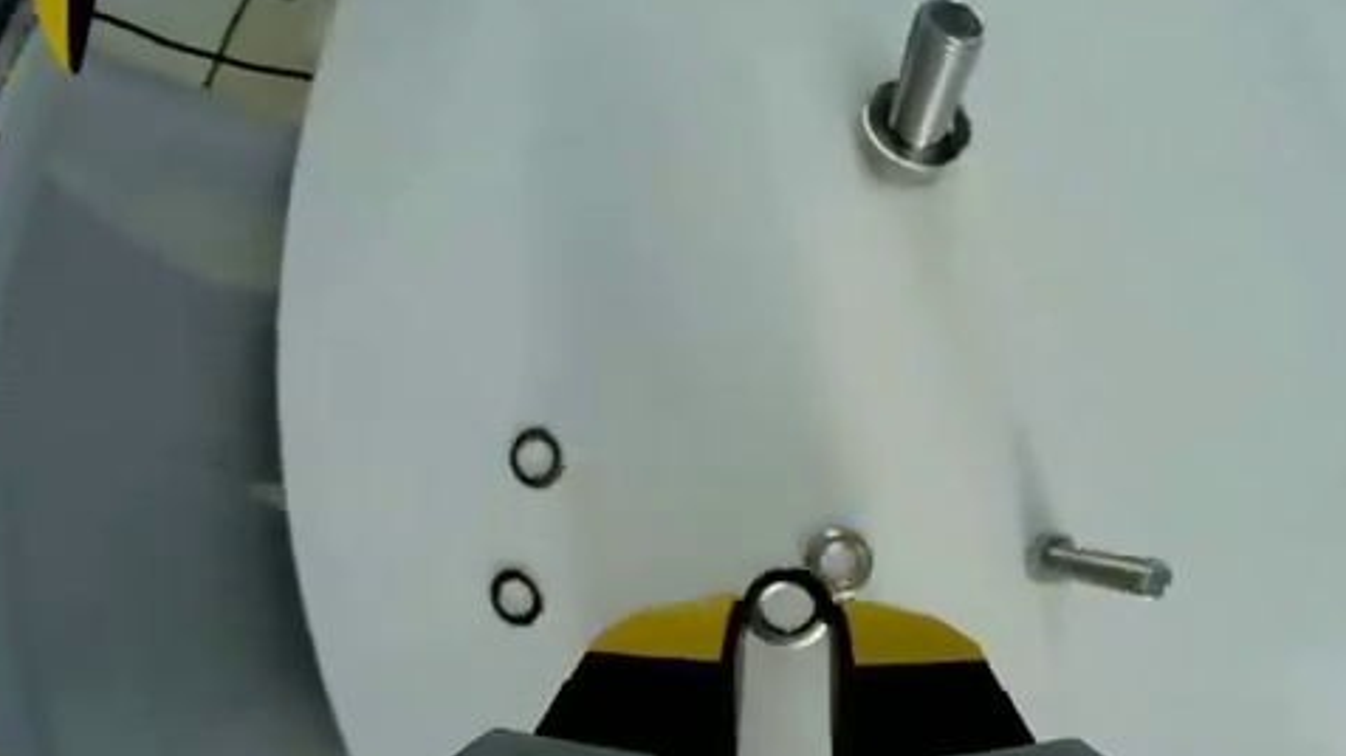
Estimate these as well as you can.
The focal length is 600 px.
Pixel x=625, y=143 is 0 inches above the tabletop.
